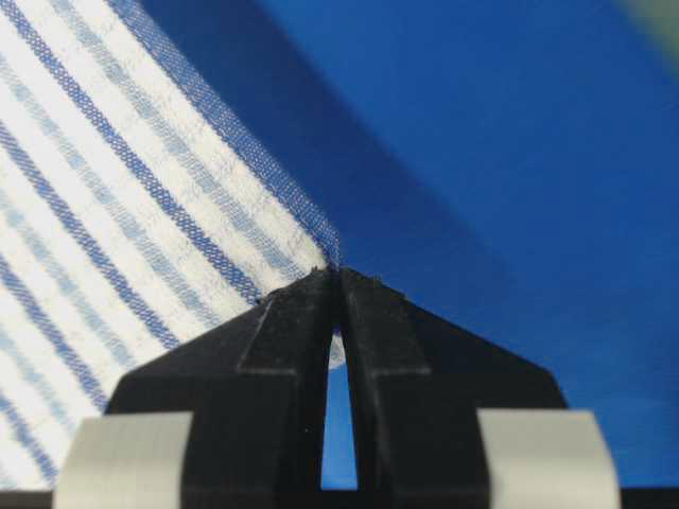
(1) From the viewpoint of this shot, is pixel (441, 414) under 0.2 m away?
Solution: Yes
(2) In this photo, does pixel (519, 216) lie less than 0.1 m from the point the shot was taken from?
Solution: No
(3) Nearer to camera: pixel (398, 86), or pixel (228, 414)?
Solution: Pixel (228, 414)
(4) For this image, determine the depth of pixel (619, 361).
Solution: 0.206 m
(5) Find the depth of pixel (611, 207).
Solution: 0.208 m
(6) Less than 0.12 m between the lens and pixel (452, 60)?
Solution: No
